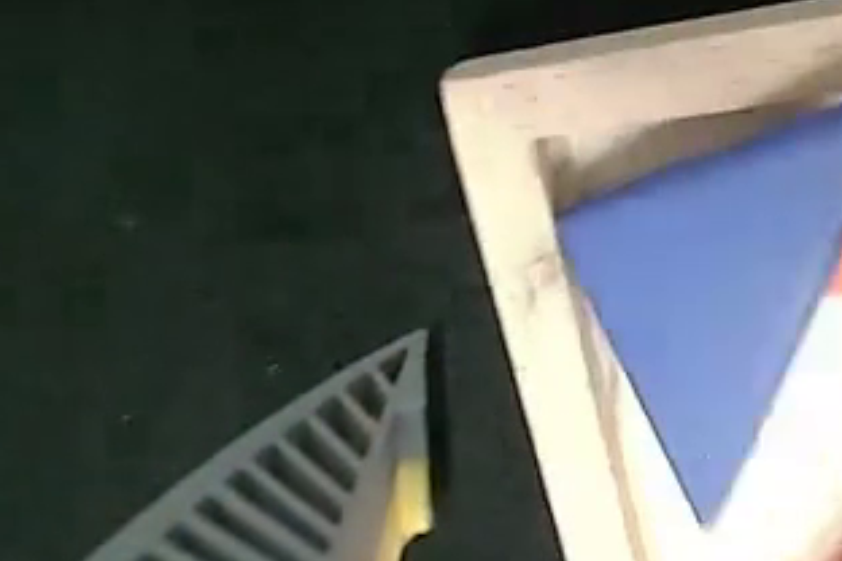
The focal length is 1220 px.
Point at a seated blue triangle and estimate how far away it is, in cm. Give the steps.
Pixel: (713, 265)
Endpoints: (594, 199), (814, 307)
Apparent size = √((814 − 594)² + (307 − 199)²) = 245 px
Actual size ≈ 3.0 cm
Distance from the camera = focal length × actual size / apparent size = 1220 × 3.0 / 245 = 14.9 cm
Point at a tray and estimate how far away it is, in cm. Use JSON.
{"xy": [508, 260], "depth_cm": 15.9}
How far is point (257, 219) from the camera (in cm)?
17.1
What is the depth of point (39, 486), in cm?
19.9
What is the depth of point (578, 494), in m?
0.171
